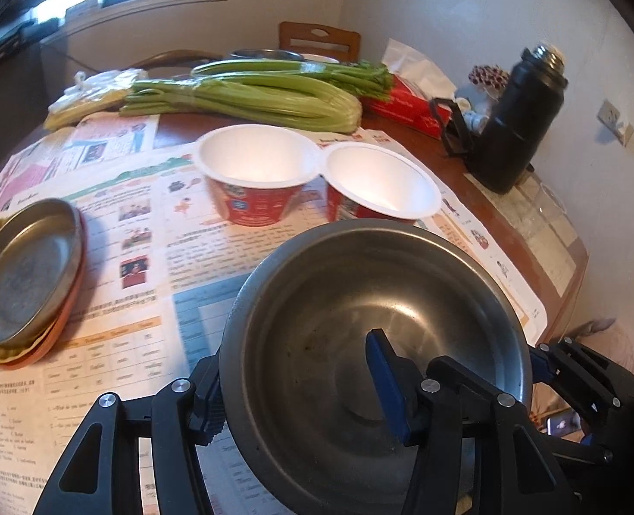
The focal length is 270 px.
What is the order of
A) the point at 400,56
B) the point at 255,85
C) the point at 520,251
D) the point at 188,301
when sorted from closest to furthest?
1. the point at 188,301
2. the point at 520,251
3. the point at 255,85
4. the point at 400,56

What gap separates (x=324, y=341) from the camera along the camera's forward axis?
136 millimetres

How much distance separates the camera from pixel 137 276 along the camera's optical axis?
0.539 ft

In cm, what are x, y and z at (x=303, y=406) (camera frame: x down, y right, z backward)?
(7.1, -0.6, -11.3)

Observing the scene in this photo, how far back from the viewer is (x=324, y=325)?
13.9 centimetres

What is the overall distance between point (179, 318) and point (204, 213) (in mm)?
97

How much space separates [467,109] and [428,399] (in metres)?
0.691

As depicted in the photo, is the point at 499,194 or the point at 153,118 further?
the point at 499,194

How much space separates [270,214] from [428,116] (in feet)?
1.300

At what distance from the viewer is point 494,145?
0.337 metres

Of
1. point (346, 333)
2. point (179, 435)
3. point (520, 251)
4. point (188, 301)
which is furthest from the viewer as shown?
point (520, 251)

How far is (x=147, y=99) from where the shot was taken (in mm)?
310

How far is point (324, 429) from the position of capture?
4.25 inches

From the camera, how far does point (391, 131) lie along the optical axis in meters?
0.416

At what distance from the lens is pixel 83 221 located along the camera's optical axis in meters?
0.149

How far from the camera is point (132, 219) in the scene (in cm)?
19.6

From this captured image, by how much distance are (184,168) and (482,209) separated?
0.389 m

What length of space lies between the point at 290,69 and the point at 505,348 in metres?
0.474

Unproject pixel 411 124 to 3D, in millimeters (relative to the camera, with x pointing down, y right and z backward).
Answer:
(-255, 182, -443)

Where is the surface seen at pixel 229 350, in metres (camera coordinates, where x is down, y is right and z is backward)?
(0.033, -0.031, -0.087)

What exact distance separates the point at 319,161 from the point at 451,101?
39.7 centimetres

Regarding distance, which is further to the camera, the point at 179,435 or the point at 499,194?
the point at 499,194

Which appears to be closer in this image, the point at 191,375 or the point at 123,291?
the point at 191,375
